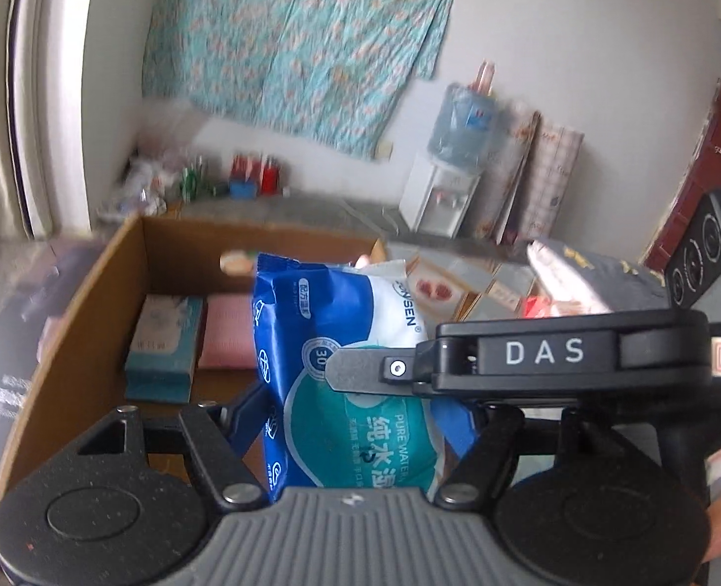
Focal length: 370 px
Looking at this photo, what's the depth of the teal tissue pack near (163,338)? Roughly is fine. 0.32 metres.
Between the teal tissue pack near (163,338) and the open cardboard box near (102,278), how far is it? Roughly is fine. 0.09 metres.
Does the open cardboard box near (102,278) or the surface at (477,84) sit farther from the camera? The surface at (477,84).
